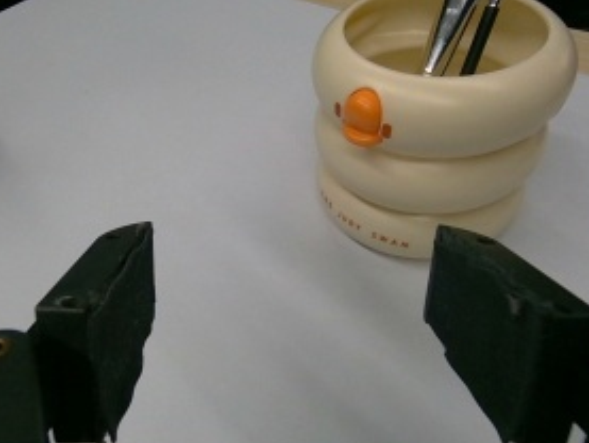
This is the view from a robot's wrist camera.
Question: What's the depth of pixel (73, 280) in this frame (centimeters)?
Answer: Pixel (73, 280) sits about 7.2 cm away.

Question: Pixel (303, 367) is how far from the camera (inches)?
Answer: The depth is 7.9 in.

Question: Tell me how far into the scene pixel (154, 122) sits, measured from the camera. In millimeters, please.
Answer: 329 mm.

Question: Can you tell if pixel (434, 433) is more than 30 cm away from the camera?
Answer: No.

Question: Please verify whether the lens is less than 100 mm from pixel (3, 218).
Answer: No.

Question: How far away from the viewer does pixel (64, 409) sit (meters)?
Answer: About 0.067 m.

